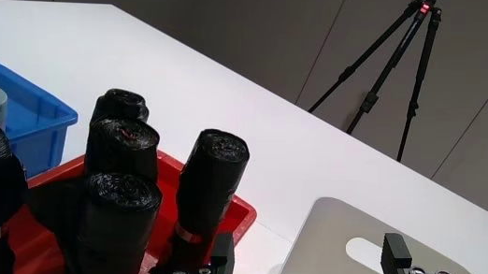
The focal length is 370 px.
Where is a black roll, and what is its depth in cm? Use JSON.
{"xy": [121, 144], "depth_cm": 25.4}
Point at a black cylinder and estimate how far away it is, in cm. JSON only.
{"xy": [121, 204], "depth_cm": 20.9}
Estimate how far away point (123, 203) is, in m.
0.210
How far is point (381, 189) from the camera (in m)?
0.816
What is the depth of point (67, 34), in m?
0.799
